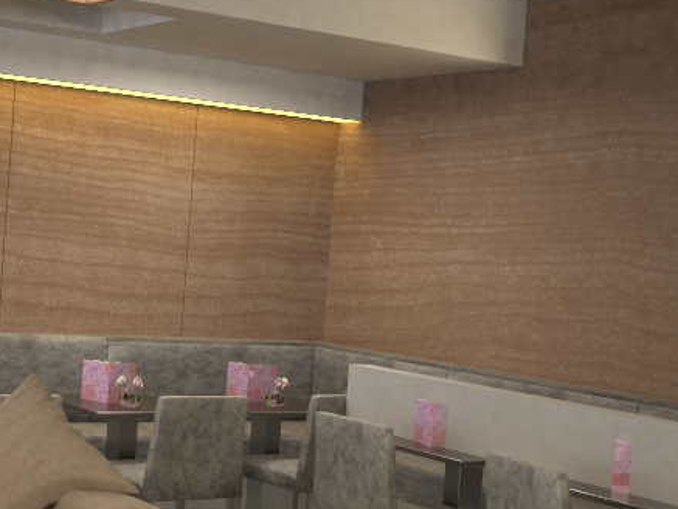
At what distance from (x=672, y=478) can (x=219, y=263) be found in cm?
308

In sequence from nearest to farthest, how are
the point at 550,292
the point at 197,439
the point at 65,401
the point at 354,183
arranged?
the point at 197,439 < the point at 65,401 < the point at 550,292 < the point at 354,183

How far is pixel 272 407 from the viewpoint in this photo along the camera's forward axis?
5.69 meters

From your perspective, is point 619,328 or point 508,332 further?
point 508,332

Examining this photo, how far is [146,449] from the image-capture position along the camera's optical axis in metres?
5.88

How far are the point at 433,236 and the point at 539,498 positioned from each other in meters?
2.69

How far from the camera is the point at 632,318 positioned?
557 centimetres

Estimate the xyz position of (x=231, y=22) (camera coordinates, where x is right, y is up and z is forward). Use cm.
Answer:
(-42, 90, 533)

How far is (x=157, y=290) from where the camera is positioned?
653cm

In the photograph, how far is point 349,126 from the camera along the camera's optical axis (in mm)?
7068

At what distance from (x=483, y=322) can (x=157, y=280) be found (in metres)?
1.54

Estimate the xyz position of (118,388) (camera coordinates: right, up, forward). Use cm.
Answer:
(-88, -54, 541)

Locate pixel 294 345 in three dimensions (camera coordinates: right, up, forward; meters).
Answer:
(-0.23, -0.45, 6.83)

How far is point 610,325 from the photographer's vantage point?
18.6 feet

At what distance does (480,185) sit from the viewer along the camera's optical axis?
20.6ft

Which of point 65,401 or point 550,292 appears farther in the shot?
point 550,292

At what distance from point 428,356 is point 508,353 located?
512 mm

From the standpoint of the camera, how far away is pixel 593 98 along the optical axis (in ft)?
19.0

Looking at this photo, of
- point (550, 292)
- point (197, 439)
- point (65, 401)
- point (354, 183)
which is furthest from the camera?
point (354, 183)

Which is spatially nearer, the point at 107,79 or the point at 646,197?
the point at 646,197

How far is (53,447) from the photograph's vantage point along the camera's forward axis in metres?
3.67

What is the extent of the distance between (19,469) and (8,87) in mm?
2798

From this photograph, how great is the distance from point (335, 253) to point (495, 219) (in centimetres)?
116
